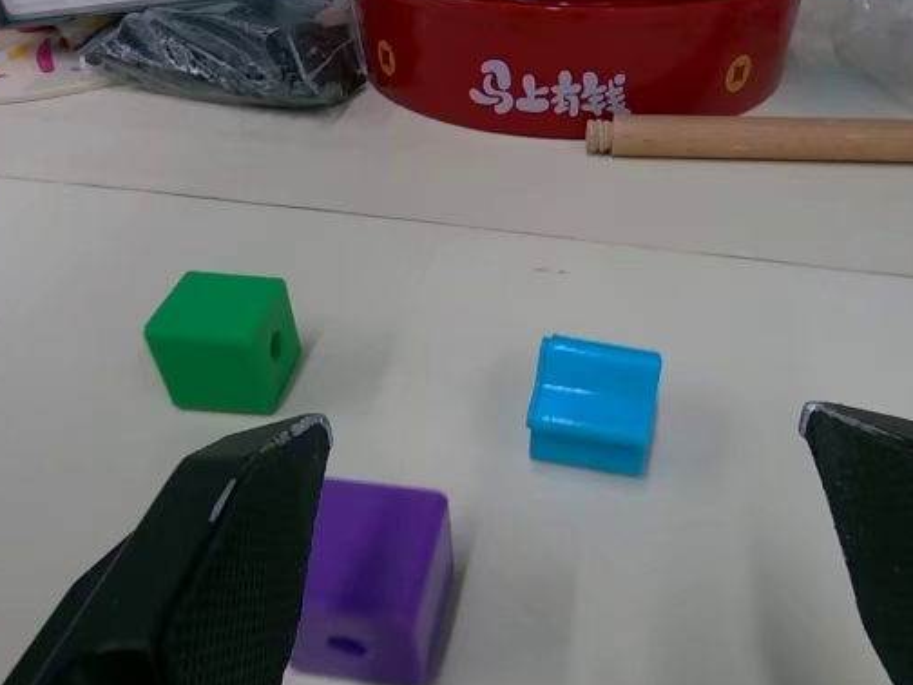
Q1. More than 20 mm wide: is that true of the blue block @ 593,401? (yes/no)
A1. yes

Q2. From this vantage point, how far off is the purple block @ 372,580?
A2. Roughly 130 mm from the viewpoint.

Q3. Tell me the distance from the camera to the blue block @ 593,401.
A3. 178 mm, roughly.

